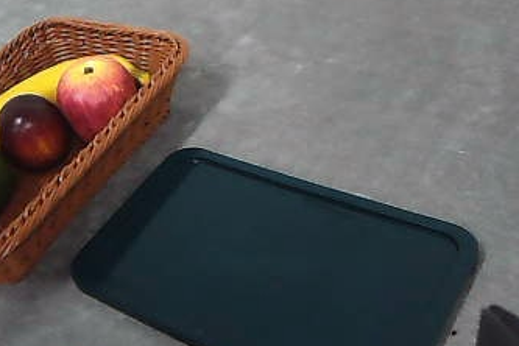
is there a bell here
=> no
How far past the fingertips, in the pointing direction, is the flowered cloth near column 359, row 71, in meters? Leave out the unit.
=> no flowered cloth in this image
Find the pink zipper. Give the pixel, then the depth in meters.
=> can't see any pink zipper
